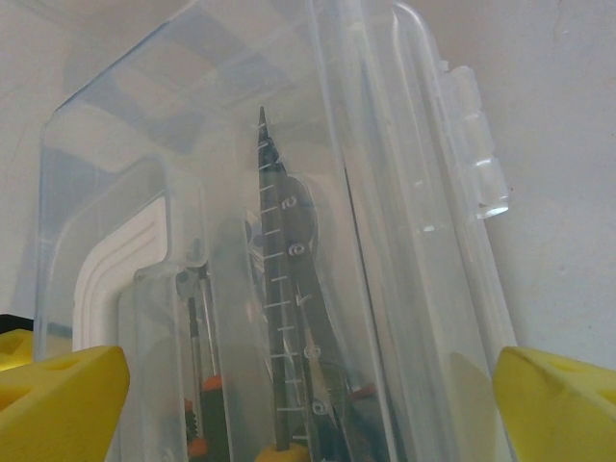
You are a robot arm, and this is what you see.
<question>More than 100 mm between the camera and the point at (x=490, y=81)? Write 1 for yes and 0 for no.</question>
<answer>1</answer>
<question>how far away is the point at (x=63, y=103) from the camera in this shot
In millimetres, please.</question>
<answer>Its depth is about 425 mm.</answer>
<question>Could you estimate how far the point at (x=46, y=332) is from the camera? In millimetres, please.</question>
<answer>191 mm, roughly.</answer>
